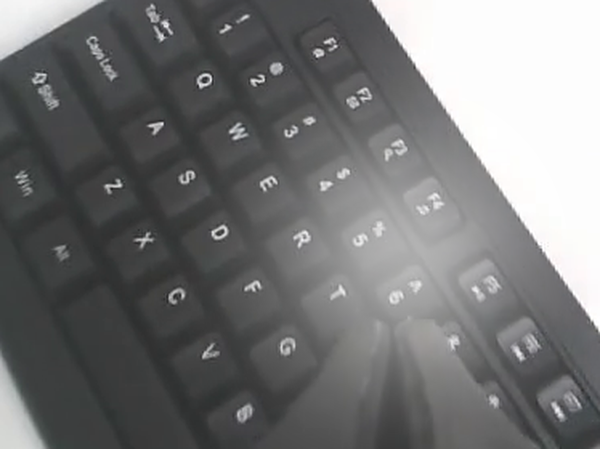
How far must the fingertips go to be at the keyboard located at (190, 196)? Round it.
12 cm
